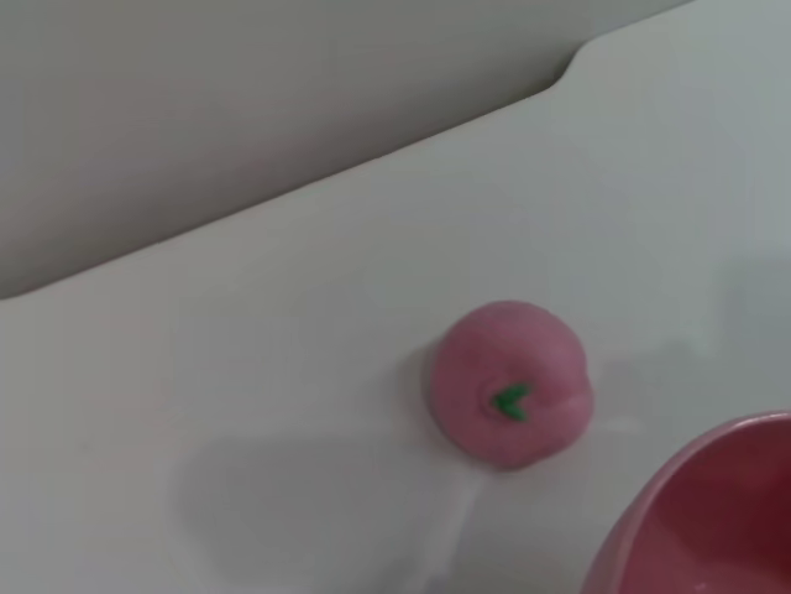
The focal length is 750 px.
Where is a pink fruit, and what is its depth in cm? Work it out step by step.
Pixel: (512, 395)
Edges: (475, 309), (543, 457)
Size in pixels = sqrt((543 - 475)**2 + (457 - 309)**2) = 163 px
Physical size ~ 6.5 cm
Distance from the camera = focal length * physical size / size in pixels = 750 * 6.5 / 163 = 29.9 cm
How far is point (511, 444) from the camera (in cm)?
29.7
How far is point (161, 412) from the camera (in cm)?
31.1
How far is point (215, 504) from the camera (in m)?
0.29
